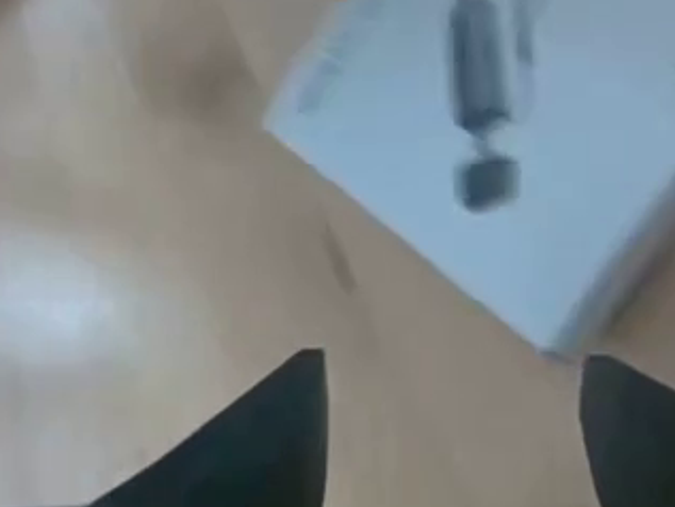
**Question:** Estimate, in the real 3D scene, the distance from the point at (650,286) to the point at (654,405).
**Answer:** roughly 2.8 in

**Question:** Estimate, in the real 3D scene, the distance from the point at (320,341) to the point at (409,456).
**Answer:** roughly 1.7 in

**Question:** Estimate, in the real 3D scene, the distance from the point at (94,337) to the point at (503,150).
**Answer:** roughly 6.6 in

